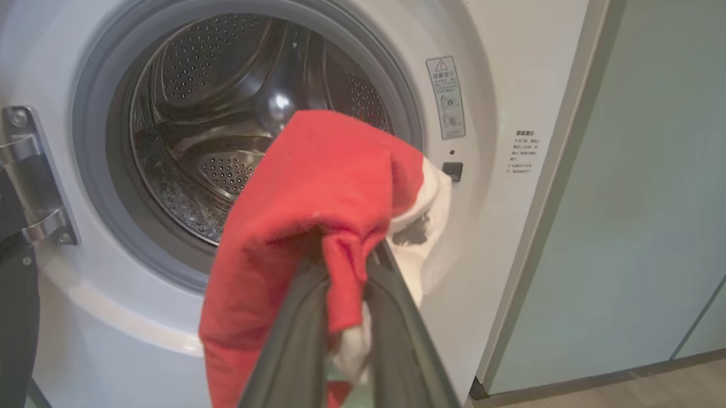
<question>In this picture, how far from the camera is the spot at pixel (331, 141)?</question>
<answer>It's 9.9 cm away.</answer>
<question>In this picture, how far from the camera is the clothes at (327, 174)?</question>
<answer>It's 8.9 cm away.</answer>
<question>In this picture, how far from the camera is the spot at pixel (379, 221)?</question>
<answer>It's 8.7 cm away.</answer>
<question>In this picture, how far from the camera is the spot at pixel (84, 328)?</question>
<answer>It's 36.1 cm away.</answer>
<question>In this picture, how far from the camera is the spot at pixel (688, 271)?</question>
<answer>It's 50.4 cm away.</answer>
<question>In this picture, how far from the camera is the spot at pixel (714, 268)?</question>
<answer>It's 51.8 cm away.</answer>
